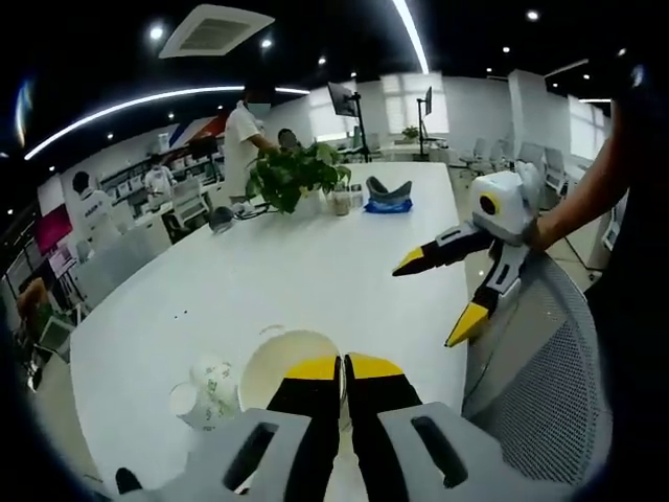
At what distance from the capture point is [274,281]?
518 mm

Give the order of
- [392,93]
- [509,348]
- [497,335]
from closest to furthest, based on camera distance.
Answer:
[509,348] < [497,335] < [392,93]

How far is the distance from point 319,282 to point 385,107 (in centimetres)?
564.8

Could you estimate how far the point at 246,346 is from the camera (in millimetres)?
350

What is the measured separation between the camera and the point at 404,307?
38.8cm

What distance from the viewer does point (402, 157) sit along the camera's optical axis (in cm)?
345.1

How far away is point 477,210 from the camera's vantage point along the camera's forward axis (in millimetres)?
215

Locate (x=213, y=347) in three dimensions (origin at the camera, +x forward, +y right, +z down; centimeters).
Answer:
(34.8, -24.3, 18.9)

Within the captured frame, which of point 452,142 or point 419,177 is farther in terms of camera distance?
point 452,142

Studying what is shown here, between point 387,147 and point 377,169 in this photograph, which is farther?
point 387,147

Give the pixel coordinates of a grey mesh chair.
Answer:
(543, 366)

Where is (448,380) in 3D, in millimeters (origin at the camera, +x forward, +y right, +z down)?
(245, 155, 184)

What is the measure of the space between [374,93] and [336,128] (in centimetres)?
140.3

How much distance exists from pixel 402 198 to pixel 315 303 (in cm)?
51.3

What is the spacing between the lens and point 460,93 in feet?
12.120

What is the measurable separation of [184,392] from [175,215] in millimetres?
2956

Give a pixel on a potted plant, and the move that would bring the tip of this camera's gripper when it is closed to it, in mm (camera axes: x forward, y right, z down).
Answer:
[299, 173], offset (590, -133, -314)

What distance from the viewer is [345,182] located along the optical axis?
0.811 m

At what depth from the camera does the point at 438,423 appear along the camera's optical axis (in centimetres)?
4.4
